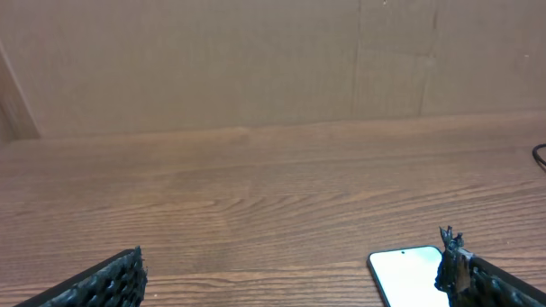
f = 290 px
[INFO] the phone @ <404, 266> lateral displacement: Right by 12 cm.
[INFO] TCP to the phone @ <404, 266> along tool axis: 14 cm.
